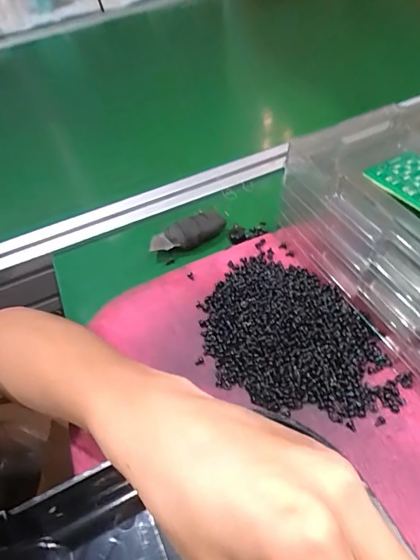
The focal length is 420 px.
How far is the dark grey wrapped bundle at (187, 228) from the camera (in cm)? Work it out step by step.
Opposite edges: (150, 252), (222, 216)
True size: about 7.5 cm
Size in the image = sqrt((222 - 150)^2 + (252 - 216)^2) = 80 px
Depth = focal length * true size / size in the image = 420 * 7.5 / 80 = 39.4 cm
